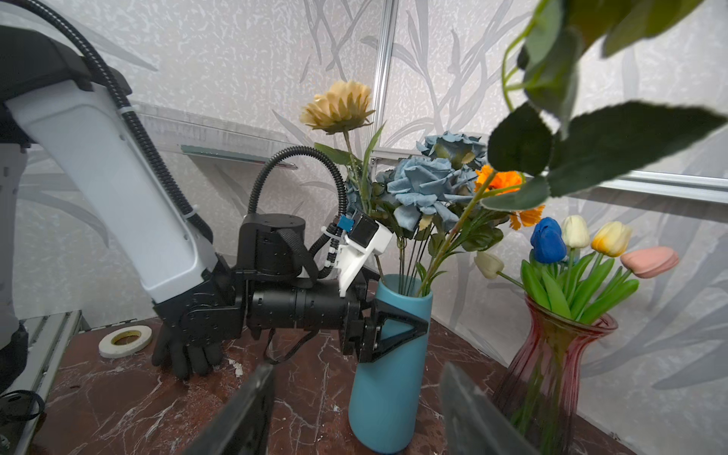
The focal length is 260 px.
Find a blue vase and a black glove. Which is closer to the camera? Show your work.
Blue vase: at (388, 380), depth ≈ 32.3 cm
Black glove: at (188, 356), depth ≈ 44.1 cm
Comparison: 32.3 < 44.1
Answer: blue vase
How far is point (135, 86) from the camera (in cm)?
50.2
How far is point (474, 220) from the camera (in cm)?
26.2
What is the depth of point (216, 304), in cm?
25.5
